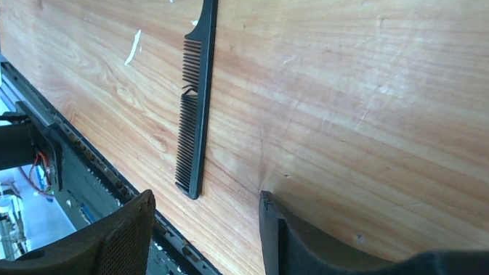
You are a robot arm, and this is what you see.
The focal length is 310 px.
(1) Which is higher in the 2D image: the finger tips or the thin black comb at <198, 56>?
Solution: In the 2D image, the thin black comb at <198, 56> appears higher than the finger tips.
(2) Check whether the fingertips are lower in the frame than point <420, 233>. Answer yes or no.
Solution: No.
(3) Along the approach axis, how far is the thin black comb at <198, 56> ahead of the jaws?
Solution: In the pointing direction, the distance still to close between the jaws and the thin black comb at <198, 56> is 6.6 cm.
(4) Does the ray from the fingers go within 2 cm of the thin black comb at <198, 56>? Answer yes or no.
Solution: no
